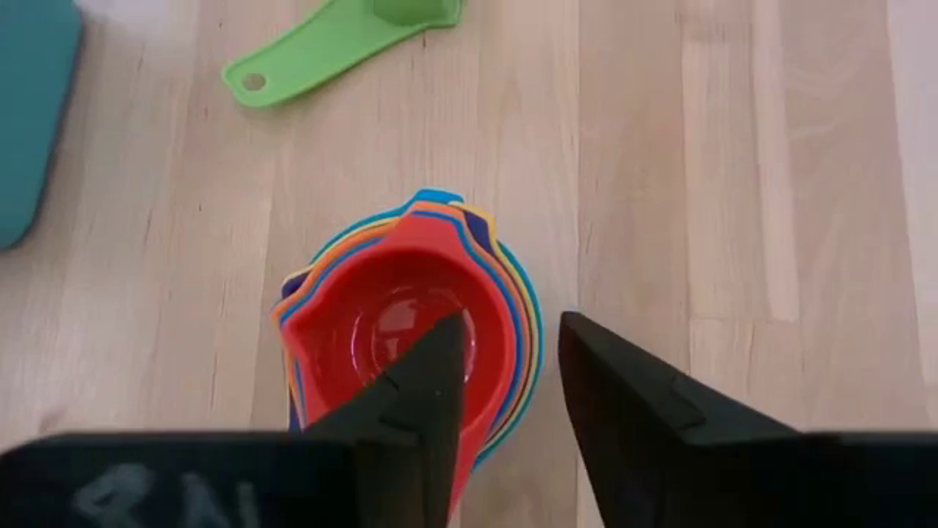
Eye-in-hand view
Prompt: In a depth map where nearer surfaces are rendered brighter, which of the red scoop-shaped cup at pixel 412,280 or the green measuring cup at pixel 353,28 would appear darker?
Response: the green measuring cup

Prompt: Dragging both straight at the camera, does the red scoop-shaped cup at pixel 412,280 reach it after the green measuring cup at pixel 353,28?
Response: no

Prompt: If paint floods the photo upward from the bottom, does the green measuring cup at pixel 353,28 stay clear of it longer than the red scoop-shaped cup at pixel 412,280?
Response: yes

